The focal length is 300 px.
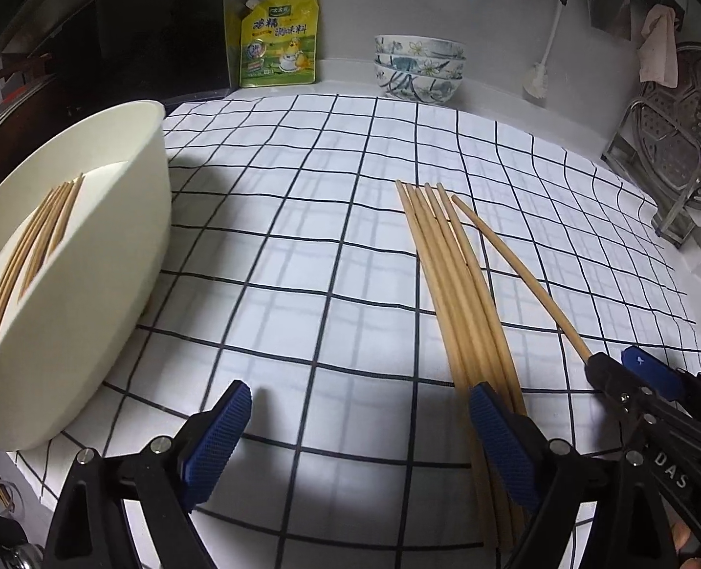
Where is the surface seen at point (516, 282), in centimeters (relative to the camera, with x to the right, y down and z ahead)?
(10.7, -0.3, 17.3)

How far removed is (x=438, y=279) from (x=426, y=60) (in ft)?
0.901

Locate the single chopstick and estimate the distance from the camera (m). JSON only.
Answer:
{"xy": [532, 281], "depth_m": 0.173}

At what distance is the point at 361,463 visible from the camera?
107mm

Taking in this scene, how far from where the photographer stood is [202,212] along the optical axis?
0.636ft

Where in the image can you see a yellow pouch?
(278, 44)

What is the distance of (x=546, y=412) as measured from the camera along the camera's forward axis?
12.1cm

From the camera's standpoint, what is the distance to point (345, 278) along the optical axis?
6.49 inches

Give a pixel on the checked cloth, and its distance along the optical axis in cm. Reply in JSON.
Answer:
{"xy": [313, 269], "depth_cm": 16.7}

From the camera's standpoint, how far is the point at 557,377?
133 millimetres

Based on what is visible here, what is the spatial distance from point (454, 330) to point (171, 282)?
0.162 meters

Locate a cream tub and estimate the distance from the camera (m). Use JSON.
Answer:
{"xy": [131, 248], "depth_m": 0.111}

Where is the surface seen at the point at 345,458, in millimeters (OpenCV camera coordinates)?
(-3, 71, 108)

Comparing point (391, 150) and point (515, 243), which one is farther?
point (391, 150)

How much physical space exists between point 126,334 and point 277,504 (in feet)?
0.360

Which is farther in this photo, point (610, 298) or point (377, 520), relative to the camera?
point (610, 298)

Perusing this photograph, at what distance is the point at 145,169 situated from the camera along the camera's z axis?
0.110 meters

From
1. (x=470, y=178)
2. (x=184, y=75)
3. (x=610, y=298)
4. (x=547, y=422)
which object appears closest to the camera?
(x=547, y=422)

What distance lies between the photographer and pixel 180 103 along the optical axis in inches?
14.80

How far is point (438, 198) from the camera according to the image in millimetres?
216

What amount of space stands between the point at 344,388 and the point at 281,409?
2.9cm
